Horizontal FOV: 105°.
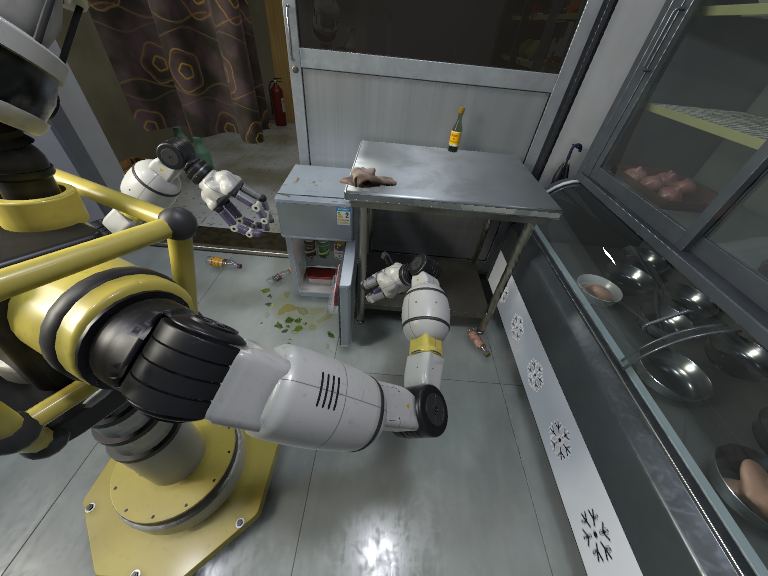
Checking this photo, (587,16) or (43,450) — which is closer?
(43,450)

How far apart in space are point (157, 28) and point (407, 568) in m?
2.50

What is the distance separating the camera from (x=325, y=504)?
1.02m

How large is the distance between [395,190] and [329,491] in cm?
111.3

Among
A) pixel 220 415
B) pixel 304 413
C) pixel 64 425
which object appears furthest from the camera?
pixel 64 425

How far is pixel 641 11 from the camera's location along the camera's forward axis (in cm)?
114.0

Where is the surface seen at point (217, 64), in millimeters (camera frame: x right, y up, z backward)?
(-924, 1240, -1629)

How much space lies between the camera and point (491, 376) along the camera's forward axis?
1.45 meters

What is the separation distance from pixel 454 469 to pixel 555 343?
617 millimetres

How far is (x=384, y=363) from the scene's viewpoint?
4.794ft

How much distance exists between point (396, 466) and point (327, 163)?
1.49 metres

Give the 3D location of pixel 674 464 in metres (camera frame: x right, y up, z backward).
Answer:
(0.671, -0.407, -0.678)

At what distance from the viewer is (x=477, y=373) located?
1.46 meters

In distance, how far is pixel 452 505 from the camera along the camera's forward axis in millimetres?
1049

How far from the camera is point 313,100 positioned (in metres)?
1.41

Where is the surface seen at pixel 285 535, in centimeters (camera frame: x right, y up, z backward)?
(-32.0, -80.4, -95.4)

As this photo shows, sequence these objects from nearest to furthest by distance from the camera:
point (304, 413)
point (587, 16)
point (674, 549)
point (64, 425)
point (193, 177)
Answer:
point (304, 413), point (64, 425), point (674, 549), point (193, 177), point (587, 16)

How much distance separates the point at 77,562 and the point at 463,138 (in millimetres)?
2145

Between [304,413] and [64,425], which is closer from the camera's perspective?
[304,413]

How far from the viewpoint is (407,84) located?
1.35 m

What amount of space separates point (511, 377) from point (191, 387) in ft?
4.70

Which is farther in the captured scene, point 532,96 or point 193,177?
point 532,96

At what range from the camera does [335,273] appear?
5.768ft
